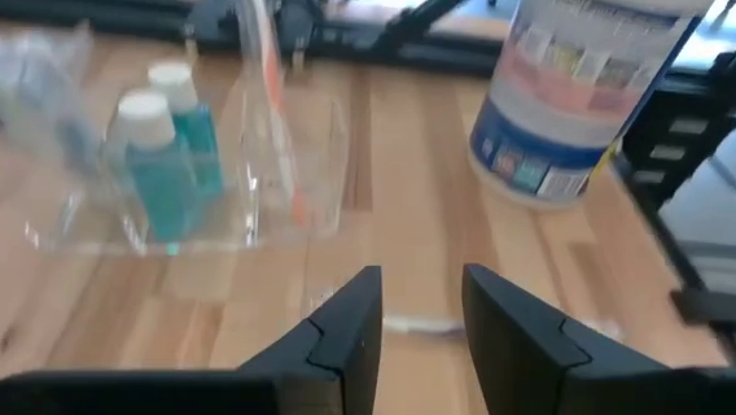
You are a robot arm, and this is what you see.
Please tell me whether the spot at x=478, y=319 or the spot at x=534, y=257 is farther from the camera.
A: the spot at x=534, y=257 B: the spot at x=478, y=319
A
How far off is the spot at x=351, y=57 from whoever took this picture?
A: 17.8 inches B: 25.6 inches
A
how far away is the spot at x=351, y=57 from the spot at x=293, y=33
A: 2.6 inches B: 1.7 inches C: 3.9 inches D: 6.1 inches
A
